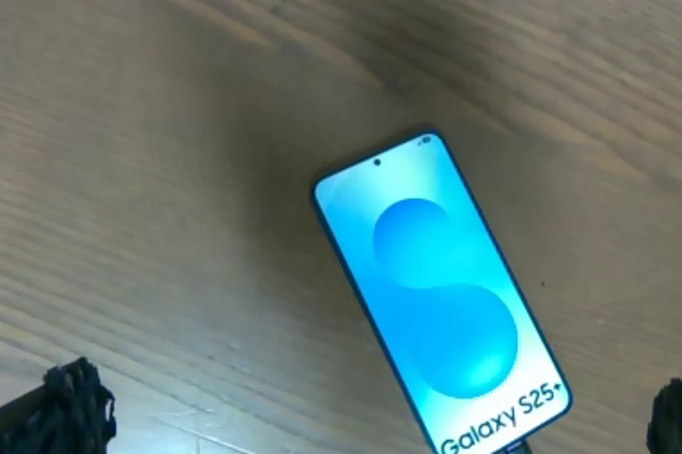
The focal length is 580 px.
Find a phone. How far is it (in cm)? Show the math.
Position in the image: (479, 376)
Edges: (370, 157), (514, 444)
Size in the image = √((514 - 370)² + (444 - 157)²) = 321 px
Actual size ≈ 15.6 cm
Depth = focal length × actual size / size in the image = 580 × 15.6 / 321 = 28.2 cm
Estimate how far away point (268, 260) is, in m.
0.28
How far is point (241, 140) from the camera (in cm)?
29.2
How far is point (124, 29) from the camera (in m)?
0.29
